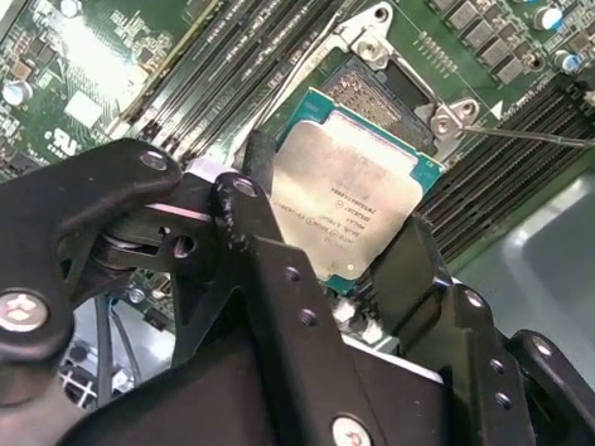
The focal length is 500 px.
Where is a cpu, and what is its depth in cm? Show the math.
Location: (356, 205)
Opposite edges: (275, 156), (397, 231)
Span in the image = sqrt((397 - 275)^2 + (231 - 156)^2) = 143 px
Actual span: about 4.3 cm
Distance = focal length * actual span / span in the image = 500 * 4.3 / 143 = 15.0 cm
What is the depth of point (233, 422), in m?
0.06
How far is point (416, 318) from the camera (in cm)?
12.5
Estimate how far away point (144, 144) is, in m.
0.11
